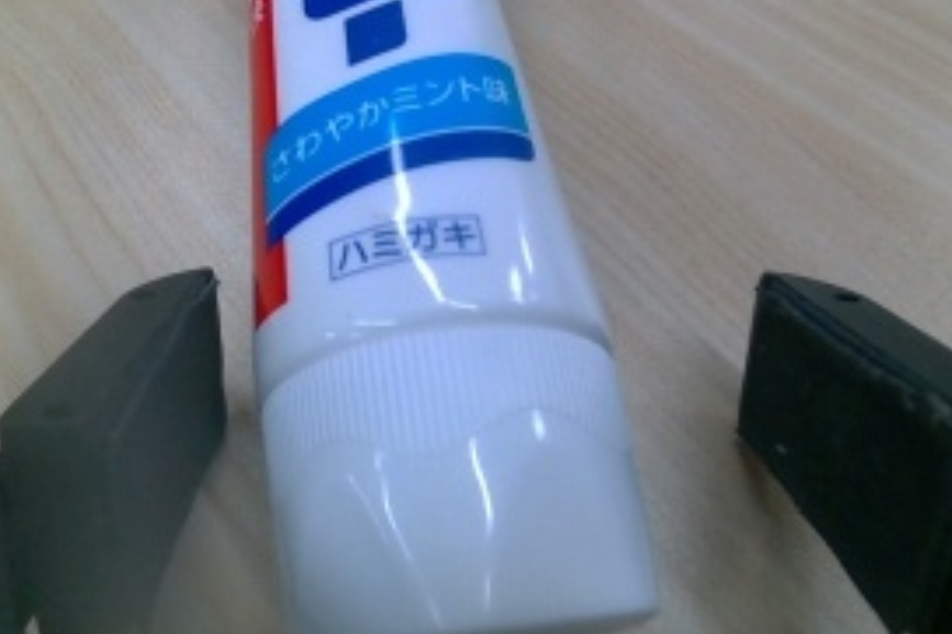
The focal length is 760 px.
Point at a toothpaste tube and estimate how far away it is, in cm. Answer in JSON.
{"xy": [460, 513], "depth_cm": 6.4}
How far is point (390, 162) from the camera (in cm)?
7.6
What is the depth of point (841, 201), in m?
0.12
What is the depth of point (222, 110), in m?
0.13
